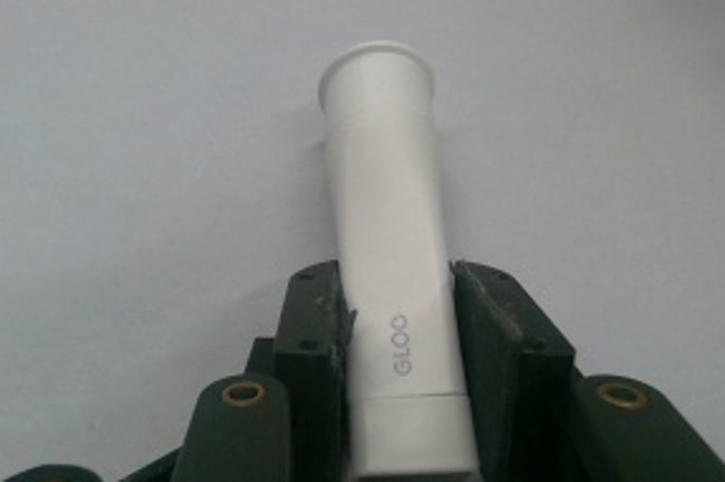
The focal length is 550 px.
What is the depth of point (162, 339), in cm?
11.0
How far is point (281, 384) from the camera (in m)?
0.069
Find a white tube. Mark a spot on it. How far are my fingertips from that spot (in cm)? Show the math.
Where the fingertips would meet: pixel (389, 312), depth ≈ 11.2 cm
White tube: pixel (392, 266), depth ≈ 9.1 cm
Forward = object depth − fingertip depth = 9.1 − 11.2 = -2.1 cm
Right of the fingertips ≈ -0.1 cm
Down from the fingertips ≈ -0.8 cm
Distance = √(forward² + right² + down²) = √((-2.1)² + (-0.1)² + (-0.8)²) = 2.2 cm
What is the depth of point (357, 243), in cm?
9.3
